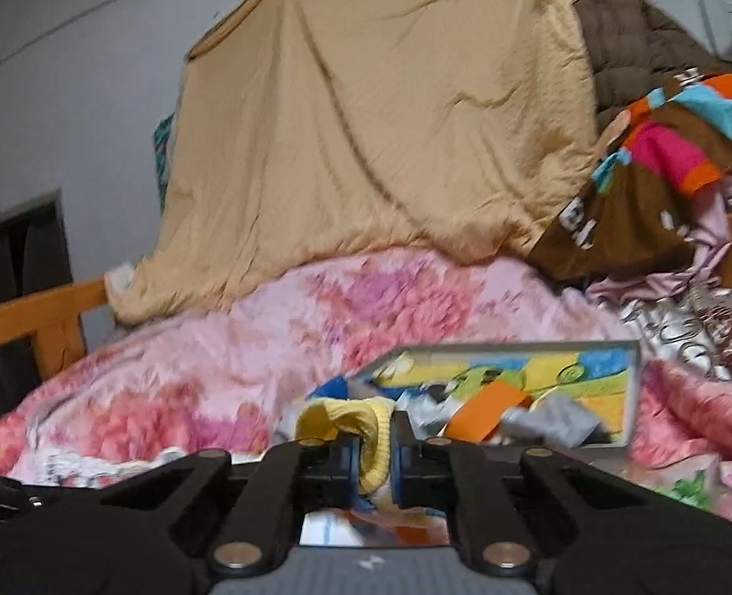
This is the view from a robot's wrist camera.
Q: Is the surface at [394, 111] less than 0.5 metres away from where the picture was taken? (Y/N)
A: N
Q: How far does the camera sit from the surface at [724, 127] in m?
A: 0.509 metres
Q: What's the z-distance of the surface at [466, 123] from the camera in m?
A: 1.113 metres
